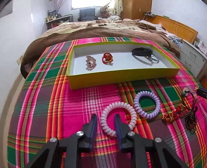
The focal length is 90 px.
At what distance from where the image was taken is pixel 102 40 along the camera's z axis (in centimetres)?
35.2

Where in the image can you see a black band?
(142, 51)

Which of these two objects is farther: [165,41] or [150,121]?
[165,41]

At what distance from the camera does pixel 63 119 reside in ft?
0.39

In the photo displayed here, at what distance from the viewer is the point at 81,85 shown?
15.6cm

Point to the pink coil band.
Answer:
(118,119)

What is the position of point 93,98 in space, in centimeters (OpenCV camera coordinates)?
(-1.7, 2.4, 14.8)

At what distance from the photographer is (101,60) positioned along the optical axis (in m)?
0.23

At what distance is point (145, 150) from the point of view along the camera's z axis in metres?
0.05

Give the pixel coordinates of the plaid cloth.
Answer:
(72, 108)

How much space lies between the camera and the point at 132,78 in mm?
169

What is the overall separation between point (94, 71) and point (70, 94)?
0.08m

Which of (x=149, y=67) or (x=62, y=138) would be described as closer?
(x=62, y=138)

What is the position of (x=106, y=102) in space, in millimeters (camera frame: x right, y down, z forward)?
(5, 30, 143)

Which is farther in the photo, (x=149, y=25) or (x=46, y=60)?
(x=149, y=25)

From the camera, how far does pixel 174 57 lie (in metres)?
0.31

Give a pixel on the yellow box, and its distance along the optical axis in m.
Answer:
(121, 77), 0.162 m

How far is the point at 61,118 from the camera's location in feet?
0.40

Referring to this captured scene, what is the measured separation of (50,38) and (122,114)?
0.81 metres

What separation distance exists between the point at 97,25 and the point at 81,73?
95.4 centimetres

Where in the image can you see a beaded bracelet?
[90,62]

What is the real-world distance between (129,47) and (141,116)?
0.23m

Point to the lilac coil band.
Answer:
[147, 104]
